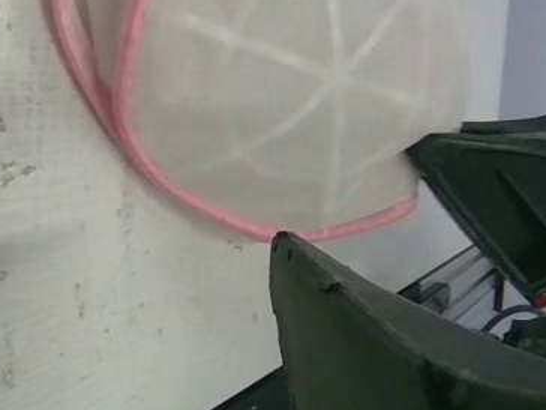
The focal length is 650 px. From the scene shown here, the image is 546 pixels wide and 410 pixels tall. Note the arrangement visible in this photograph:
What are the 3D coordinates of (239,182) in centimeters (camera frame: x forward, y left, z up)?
(25.1, 1.3, 0.9)

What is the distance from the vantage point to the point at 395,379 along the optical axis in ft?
0.273

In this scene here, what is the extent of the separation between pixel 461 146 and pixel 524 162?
2.8cm

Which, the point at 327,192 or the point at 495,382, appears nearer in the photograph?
the point at 495,382

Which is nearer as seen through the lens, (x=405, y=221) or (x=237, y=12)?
(x=237, y=12)

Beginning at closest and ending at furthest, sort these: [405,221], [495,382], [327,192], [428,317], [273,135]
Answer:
[495,382], [428,317], [273,135], [327,192], [405,221]

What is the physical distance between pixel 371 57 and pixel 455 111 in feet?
0.203

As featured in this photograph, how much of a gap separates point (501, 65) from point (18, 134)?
60.4 cm

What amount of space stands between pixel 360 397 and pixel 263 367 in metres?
0.273

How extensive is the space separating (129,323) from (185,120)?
0.088m

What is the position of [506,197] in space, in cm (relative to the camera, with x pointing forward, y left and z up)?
(29.4, -9.4, 0.4)

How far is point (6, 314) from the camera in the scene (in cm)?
20.2

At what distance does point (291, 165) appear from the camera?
252 mm

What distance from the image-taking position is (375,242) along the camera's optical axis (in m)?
0.478

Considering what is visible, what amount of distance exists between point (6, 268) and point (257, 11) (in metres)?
0.116

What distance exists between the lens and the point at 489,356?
8.6 centimetres

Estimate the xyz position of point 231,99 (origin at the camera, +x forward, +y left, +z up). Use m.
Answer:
(0.223, 0.014, 0.036)

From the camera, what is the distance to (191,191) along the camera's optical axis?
24.8 cm

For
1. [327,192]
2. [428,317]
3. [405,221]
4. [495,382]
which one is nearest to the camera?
[495,382]

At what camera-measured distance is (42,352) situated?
0.218m

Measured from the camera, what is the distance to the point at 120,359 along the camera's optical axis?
10.06 inches

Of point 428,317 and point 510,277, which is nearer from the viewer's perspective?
point 428,317

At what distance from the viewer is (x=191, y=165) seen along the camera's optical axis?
0.781ft
